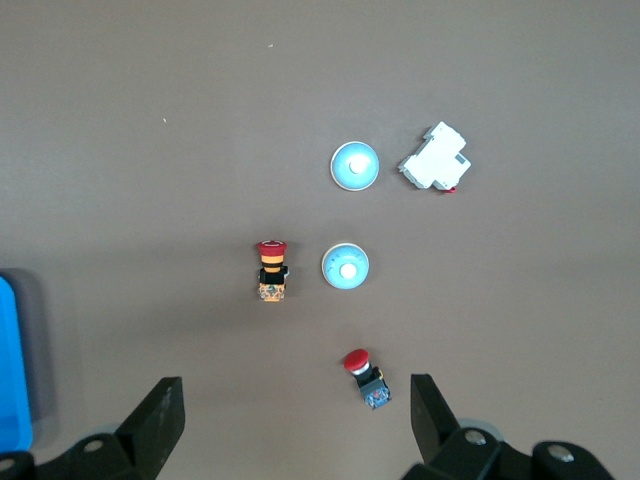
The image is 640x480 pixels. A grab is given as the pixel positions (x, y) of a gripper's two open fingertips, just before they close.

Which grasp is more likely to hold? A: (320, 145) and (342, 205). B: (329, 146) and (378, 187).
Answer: B

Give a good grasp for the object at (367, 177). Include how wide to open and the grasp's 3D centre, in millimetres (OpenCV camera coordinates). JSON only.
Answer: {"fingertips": [[342, 137], [365, 196]], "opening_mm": 82, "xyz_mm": [42, -98, 509]}

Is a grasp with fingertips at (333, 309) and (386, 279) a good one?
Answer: No

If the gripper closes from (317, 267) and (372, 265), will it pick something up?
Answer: Yes

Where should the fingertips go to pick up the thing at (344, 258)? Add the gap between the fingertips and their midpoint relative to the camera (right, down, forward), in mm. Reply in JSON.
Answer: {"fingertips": [[317, 278], [372, 251]], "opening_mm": 83, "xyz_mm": [31, 32, 526]}

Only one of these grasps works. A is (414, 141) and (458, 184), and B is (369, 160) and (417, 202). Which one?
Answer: A

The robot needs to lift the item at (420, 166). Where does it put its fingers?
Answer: [[411, 143], [451, 196]]

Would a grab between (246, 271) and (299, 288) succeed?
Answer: Yes

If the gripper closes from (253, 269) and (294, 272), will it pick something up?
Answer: Yes

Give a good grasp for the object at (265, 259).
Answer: [[253, 269], [295, 269]]

